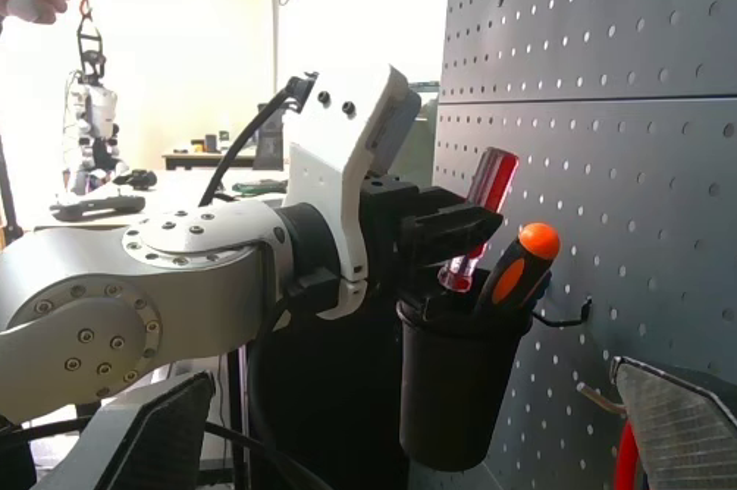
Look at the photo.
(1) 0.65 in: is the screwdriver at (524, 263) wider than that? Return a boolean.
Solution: True
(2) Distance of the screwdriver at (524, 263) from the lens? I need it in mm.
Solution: About 310 mm
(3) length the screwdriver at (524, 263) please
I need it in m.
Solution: About 0.057 m
